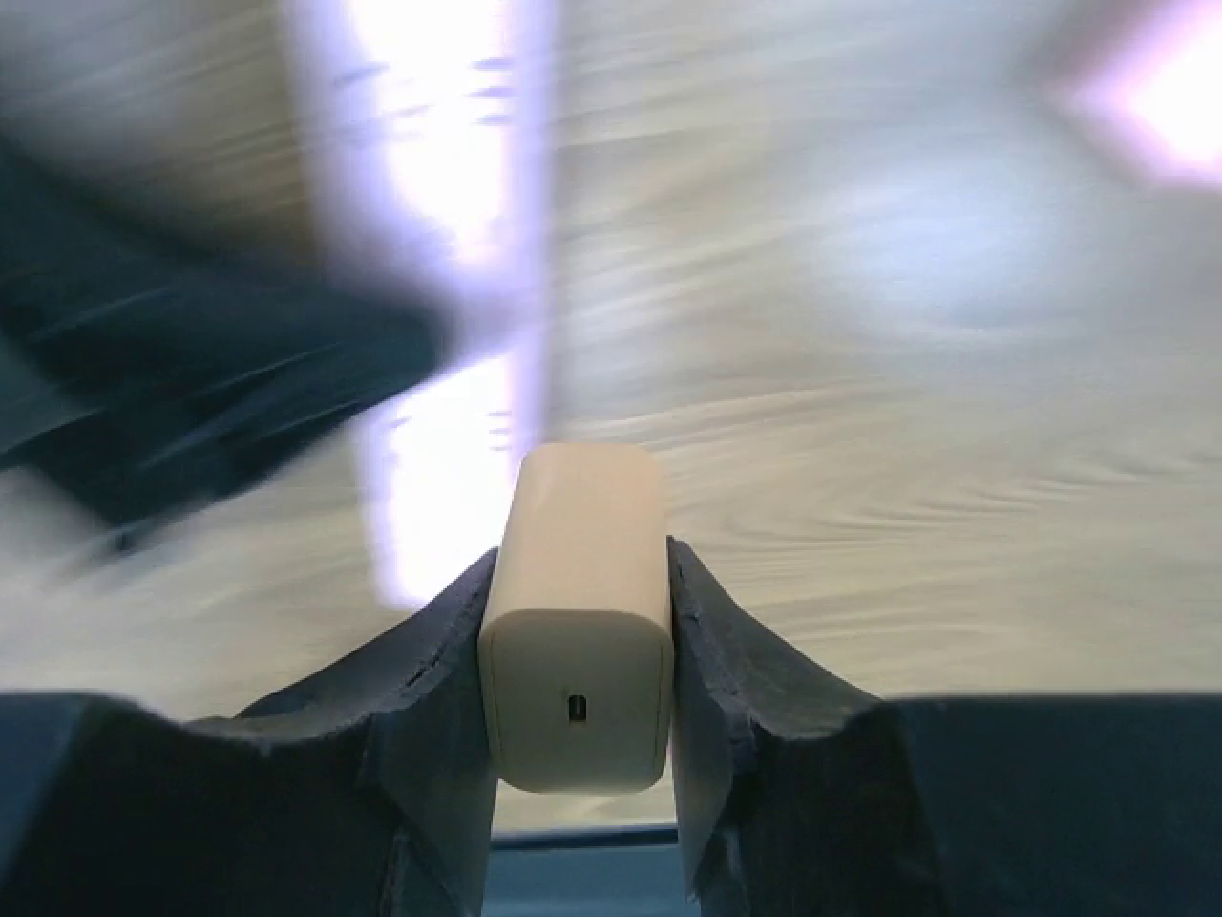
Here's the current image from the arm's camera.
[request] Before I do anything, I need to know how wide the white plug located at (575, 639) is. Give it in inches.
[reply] 1.0 in
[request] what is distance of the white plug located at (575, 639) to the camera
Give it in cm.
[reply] 10.5 cm
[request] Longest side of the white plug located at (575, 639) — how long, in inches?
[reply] 2.3 in
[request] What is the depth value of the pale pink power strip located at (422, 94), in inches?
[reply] 8.2 in
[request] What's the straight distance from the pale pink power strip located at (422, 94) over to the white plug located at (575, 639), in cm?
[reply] 17.1 cm
